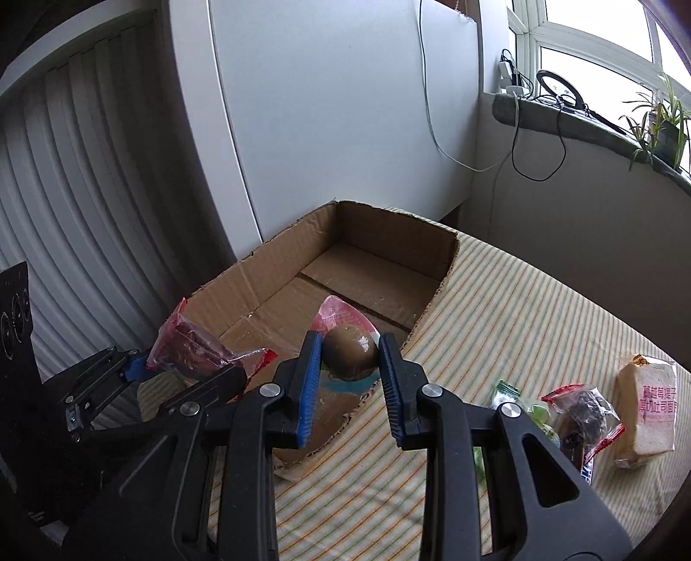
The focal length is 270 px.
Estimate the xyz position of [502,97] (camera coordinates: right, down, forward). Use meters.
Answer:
(0.368, -0.415, 0.448)

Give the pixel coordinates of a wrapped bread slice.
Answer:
[648, 406]

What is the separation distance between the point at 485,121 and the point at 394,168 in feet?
1.18

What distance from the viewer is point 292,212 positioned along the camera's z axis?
306 millimetres

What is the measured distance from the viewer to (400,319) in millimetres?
246

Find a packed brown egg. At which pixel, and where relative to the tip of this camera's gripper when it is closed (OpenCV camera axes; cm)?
(350,352), offset (0.0, -0.4, -2.3)

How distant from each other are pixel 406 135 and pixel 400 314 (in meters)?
0.30

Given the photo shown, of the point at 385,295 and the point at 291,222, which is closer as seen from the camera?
the point at 385,295

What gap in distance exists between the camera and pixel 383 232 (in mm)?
301

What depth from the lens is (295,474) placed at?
124mm

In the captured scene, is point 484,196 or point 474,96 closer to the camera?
point 474,96

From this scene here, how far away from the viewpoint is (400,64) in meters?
0.30

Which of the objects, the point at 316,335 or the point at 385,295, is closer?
the point at 316,335

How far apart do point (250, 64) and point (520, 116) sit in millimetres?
585

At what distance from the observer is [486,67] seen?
0.45m

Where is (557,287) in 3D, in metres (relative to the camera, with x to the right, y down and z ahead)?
(0.258, 0.018, 0.251)

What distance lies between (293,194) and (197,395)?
24.6 centimetres

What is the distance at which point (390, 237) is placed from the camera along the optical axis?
0.30 m

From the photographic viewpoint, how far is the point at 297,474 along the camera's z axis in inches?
4.97
